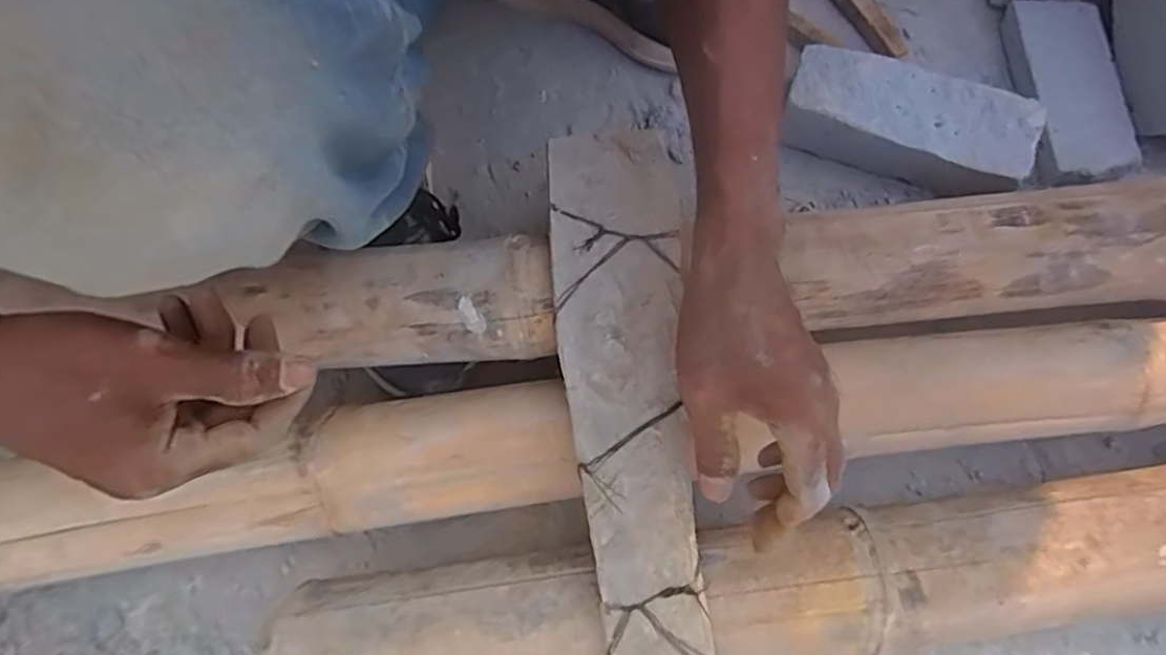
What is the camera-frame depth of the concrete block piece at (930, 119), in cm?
56.3
